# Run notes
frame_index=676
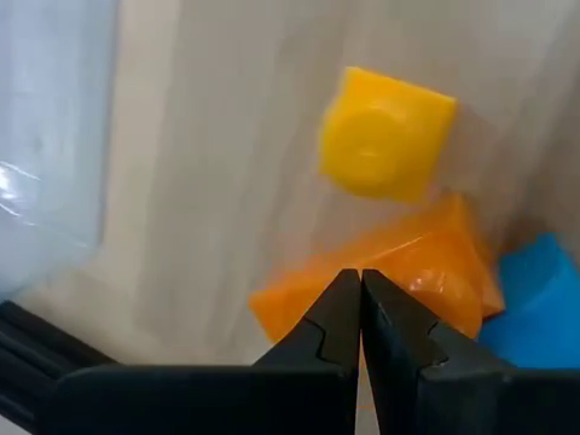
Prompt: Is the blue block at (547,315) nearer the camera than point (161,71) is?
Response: Yes

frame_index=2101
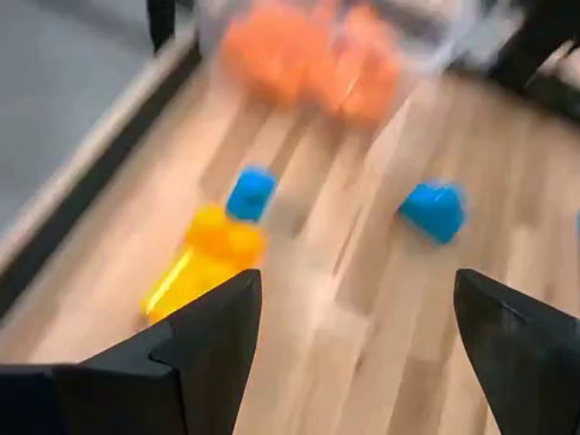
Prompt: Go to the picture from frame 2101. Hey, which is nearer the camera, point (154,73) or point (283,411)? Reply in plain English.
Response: Measured from the camera, the closer of point (154,73) and point (283,411) is point (283,411).

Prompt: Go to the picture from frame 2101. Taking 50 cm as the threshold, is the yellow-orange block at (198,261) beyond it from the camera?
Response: No

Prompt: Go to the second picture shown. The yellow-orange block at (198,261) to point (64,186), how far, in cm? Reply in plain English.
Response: Between the yellow-orange block at (198,261) and point (64,186), the distance is 14.6 cm.

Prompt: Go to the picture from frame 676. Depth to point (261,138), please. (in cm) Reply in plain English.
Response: The camera's distance to point (261,138) comes out to 16.5 cm.

